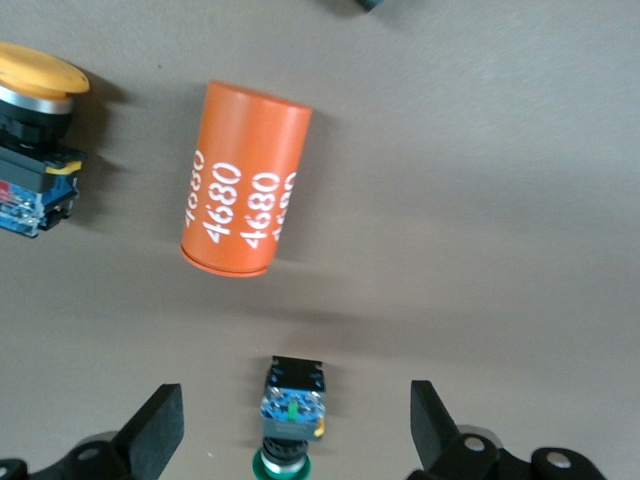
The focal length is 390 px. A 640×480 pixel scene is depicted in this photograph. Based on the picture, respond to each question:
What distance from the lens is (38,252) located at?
0.696 feet

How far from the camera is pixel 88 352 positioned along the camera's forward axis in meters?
0.24

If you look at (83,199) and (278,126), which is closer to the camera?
(278,126)

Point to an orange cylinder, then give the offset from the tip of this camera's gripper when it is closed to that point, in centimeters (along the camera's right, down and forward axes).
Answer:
(244,190), offset (-2.3, -8.5, -0.1)

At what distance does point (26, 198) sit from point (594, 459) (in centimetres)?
40.3

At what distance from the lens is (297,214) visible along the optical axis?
21.0cm

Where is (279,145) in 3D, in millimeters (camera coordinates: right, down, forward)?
(-18, -41, 161)

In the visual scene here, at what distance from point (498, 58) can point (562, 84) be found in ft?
0.12

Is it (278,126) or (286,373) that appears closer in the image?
(278,126)

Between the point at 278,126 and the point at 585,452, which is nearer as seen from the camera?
the point at 278,126

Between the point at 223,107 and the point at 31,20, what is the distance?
0.338ft

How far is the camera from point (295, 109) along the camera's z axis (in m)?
0.16

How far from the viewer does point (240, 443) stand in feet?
0.89

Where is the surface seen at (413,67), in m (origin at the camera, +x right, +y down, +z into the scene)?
(0.043, -0.085, 0.184)

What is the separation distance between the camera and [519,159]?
0.20m

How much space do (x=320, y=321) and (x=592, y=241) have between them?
0.542 feet

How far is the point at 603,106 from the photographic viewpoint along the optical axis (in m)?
0.19

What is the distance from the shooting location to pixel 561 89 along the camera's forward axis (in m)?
0.19
